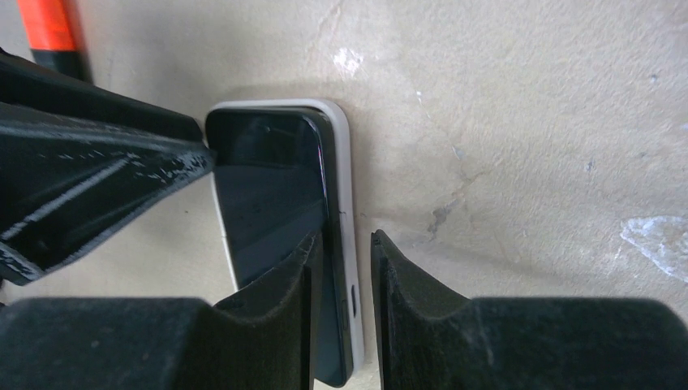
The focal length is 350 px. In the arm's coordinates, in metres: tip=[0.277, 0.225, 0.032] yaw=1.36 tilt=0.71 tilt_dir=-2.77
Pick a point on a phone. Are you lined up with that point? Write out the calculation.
Phone: at (273, 138)
Going straight down, the gripper lands at: (355, 229)
Offset right in the image ≈ -0.035 m
Offset up in the image ≈ 0.039 m
Image right, in the arm's axes = (cos(yaw), sin(yaw)) = (cos(1.36), sin(1.36)) = (0.209, 0.978)
Image up, in the arm's axes = (-sin(yaw), cos(yaw)) = (-0.978, 0.209)
Move = offset right × image right + offset up × image up = -0.035 × (0.209, 0.978) + 0.039 × (-0.978, 0.209) = (-0.045, -0.026) m
Target = tip + move = (0.277, 0.225) + (-0.045, -0.026) = (0.232, 0.199) m
Length of the move = √((-0.045)² + (-0.026)²) = 0.052 m
Lined up (within 0.02 m)? 0.052 ≥ 0.02, so no
